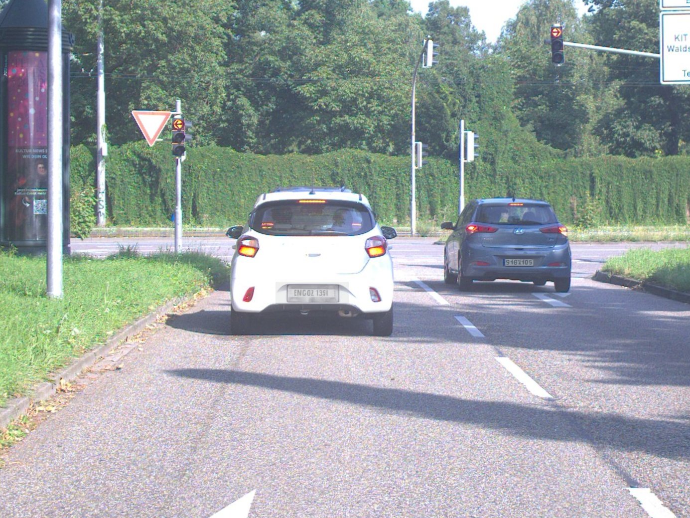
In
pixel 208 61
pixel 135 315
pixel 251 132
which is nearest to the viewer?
pixel 135 315

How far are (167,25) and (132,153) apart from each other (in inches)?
220

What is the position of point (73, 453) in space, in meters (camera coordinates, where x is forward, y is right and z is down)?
(9.80, -1.55, 1.10)

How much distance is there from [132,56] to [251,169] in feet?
21.4

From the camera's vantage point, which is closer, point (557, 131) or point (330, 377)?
point (330, 377)

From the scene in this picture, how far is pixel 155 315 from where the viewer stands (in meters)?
18.8

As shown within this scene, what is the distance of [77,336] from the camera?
14419 mm

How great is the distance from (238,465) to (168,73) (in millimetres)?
60689

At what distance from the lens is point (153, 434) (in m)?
10.6

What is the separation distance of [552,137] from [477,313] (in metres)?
52.0

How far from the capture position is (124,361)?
15061 mm

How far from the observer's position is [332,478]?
8.99m

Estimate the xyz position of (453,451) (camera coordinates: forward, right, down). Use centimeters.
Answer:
(1005, 64, 113)

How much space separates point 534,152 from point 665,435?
60097 mm

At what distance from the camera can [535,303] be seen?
77.7ft

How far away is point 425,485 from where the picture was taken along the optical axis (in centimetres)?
879

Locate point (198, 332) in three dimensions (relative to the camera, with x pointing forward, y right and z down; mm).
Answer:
(18019, -1549, 767)

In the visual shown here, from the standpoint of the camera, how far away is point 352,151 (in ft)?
229

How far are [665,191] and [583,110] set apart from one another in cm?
870

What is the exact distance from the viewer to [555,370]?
14.5m

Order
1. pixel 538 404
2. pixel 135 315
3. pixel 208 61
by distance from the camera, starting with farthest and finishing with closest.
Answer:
pixel 208 61
pixel 135 315
pixel 538 404

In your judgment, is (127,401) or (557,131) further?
(557,131)

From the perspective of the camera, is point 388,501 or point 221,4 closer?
point 388,501
